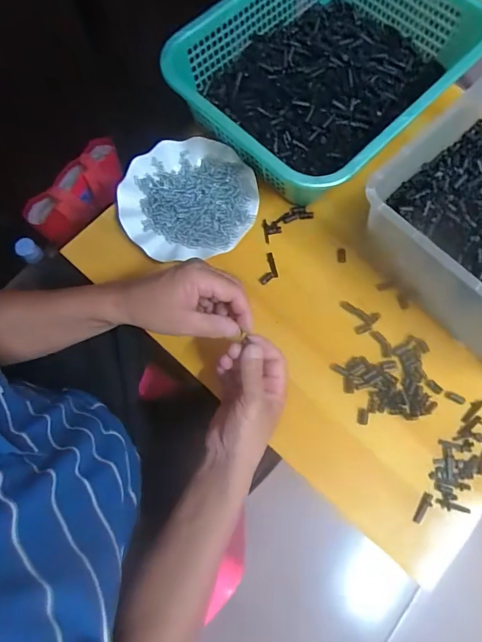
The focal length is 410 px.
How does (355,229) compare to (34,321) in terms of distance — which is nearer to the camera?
(34,321)

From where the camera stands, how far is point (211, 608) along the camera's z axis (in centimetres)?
44.3

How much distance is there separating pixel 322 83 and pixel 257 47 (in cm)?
12.0

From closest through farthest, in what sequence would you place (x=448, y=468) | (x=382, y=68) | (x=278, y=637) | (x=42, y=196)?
(x=448, y=468) < (x=382, y=68) < (x=42, y=196) < (x=278, y=637)

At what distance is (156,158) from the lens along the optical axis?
0.570 meters

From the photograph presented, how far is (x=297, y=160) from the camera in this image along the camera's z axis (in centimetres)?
54.0

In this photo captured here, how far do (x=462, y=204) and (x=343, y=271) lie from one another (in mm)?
159

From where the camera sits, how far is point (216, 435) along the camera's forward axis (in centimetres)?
41.5

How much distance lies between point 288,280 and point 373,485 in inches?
10.53

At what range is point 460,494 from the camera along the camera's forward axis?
46.9cm

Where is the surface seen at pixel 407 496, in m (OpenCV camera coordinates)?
(0.189, 0.200, 0.473)

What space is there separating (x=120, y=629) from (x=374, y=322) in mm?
421

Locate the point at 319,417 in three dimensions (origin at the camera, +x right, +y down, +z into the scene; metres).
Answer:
(0.094, 0.116, 0.498)

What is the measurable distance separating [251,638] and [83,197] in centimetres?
149.0

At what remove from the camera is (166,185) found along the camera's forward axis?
0.568 m

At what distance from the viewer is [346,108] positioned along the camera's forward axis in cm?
55.4

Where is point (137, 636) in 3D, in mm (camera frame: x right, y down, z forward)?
(-90, 275, 362)

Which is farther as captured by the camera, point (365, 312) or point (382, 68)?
point (382, 68)

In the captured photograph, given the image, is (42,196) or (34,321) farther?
(42,196)

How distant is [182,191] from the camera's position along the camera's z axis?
559 millimetres

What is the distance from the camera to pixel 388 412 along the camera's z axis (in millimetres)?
493

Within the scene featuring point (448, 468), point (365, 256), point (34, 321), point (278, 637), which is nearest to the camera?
point (34, 321)
